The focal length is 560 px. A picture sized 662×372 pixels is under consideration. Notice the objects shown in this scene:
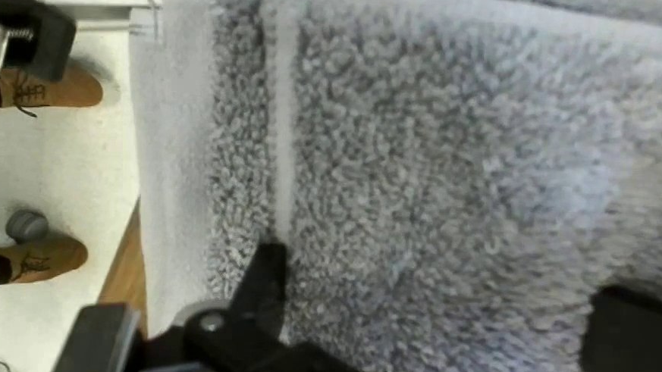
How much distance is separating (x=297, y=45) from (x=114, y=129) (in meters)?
0.947

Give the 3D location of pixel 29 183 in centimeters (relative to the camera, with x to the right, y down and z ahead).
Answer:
(-58.8, -0.4, 109.7)

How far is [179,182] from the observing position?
15.1 centimetres

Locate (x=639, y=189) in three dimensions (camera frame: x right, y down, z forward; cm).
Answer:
(6.9, 0.1, 12.3)

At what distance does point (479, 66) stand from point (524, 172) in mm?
26

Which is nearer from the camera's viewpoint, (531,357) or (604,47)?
(604,47)

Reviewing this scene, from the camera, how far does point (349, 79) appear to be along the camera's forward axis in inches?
5.10

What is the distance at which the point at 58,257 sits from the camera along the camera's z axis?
1.057m

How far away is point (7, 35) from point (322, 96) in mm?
110

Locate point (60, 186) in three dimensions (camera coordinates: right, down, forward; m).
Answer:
(-0.518, 0.002, 1.076)

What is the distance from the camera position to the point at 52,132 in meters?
1.040

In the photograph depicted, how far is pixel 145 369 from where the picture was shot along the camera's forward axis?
0.323 ft

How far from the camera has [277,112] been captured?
136mm

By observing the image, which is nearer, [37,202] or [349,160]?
[349,160]

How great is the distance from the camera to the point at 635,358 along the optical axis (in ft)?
0.394

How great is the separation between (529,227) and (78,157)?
41.36 inches

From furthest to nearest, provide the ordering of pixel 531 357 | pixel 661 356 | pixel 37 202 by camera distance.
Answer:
pixel 37 202
pixel 531 357
pixel 661 356

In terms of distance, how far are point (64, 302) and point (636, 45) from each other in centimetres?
127.3

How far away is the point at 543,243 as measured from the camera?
129 mm

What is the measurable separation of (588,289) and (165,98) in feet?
0.379

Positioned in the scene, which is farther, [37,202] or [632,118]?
[37,202]

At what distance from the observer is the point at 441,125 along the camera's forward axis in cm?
12.6

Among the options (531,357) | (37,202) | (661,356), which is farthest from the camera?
(37,202)
